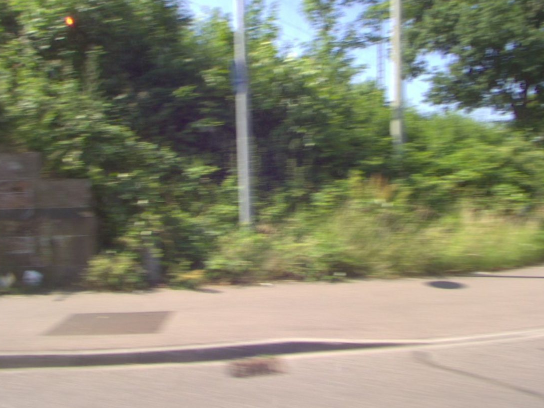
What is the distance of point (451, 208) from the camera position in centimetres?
1110

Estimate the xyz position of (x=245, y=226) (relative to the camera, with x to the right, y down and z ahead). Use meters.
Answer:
(-0.46, 0.36, 8.16)

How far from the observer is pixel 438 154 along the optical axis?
13.5 meters

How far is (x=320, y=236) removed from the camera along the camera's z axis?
845 cm

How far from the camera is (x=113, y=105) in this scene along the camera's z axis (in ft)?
32.1

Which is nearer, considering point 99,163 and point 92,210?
point 92,210

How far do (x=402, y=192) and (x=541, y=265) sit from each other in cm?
298

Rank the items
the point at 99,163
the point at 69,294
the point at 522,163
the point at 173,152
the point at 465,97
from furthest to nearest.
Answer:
the point at 465,97 > the point at 522,163 > the point at 173,152 > the point at 99,163 > the point at 69,294

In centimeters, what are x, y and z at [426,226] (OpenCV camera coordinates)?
(313, 45, 1008)

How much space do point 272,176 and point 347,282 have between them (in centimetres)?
333

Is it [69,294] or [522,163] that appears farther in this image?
[522,163]

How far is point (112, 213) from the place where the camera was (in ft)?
25.5

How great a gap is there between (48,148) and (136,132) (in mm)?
2251

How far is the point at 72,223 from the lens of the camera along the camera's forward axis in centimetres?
756

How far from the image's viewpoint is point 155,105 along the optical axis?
10299mm

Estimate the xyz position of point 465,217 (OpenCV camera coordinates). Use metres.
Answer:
(4.01, 0.28, 10.35)

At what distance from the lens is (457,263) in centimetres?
863

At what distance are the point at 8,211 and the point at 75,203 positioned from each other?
3.57 feet

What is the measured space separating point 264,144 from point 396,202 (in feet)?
9.82

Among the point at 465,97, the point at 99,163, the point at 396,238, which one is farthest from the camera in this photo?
the point at 465,97

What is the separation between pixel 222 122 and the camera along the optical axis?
1013cm

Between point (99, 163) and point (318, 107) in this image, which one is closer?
point (99, 163)

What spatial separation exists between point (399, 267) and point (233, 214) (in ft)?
9.80
